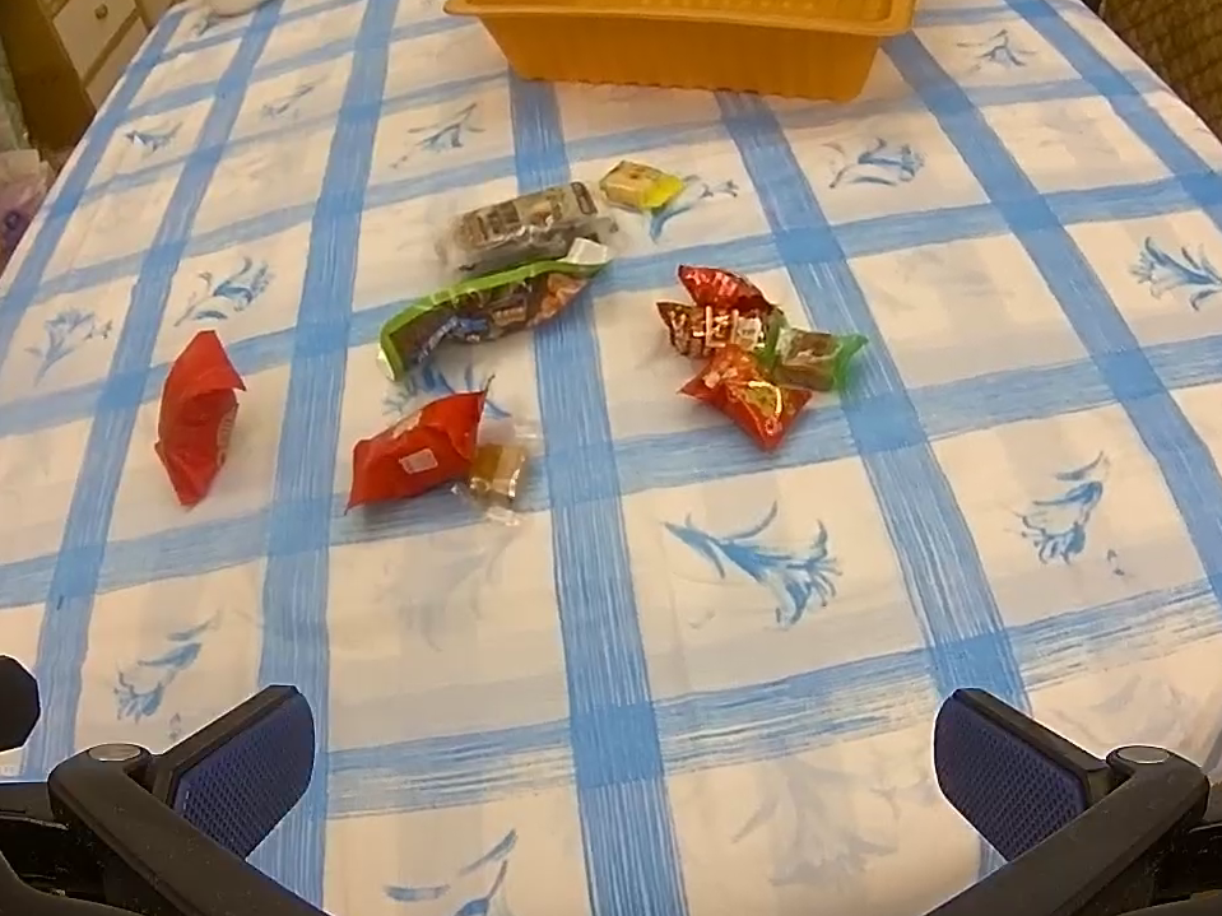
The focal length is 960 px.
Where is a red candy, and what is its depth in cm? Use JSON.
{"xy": [729, 382], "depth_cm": 36.5}
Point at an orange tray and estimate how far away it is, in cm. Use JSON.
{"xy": [602, 14], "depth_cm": 48.7}
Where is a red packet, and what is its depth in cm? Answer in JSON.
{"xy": [198, 399], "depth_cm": 37.3}
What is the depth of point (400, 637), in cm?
33.5
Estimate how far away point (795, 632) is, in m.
0.317
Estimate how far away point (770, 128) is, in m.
0.504
